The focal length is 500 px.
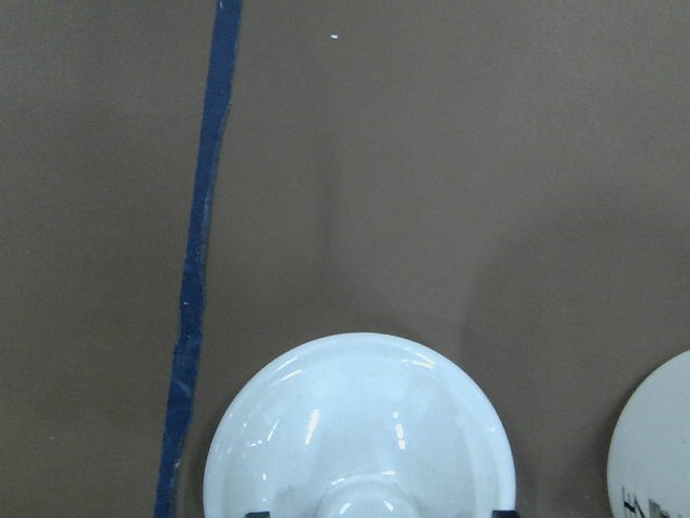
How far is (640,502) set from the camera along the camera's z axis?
6.51 inches

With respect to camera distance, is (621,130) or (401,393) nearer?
(401,393)

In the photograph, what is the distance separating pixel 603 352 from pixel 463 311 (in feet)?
0.185

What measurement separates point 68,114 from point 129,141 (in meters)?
0.025

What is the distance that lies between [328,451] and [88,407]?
89mm

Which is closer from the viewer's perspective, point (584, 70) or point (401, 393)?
point (401, 393)

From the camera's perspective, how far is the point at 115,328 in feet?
0.600

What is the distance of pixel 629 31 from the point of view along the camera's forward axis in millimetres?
194

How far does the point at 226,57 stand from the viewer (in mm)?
187

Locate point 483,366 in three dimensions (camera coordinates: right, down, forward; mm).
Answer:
(52, 39, 189)

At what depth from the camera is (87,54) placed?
7.28 inches

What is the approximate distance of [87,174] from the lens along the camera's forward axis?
0.603ft

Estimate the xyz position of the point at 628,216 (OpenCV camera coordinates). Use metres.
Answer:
(0.109, -0.018, 0.193)

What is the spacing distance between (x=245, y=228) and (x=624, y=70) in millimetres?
158

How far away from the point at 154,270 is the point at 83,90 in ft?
0.235

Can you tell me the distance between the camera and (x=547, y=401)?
189mm

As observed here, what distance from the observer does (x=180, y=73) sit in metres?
0.186

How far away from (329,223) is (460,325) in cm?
6.2

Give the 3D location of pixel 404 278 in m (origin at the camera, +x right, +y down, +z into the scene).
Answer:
(0.022, 0.006, 0.188)

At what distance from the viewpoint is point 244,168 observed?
7.33 inches
